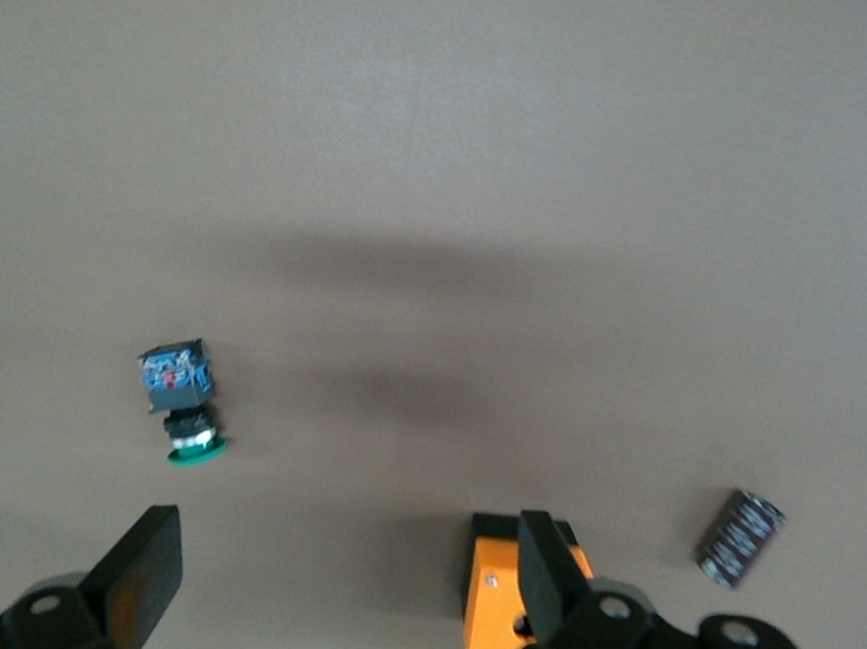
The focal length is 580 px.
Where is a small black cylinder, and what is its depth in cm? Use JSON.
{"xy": [737, 539], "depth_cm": 38.8}
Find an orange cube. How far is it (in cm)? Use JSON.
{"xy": [502, 610], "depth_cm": 36.1}
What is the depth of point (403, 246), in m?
0.37
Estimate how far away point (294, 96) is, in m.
0.35
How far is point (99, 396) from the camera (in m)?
0.41
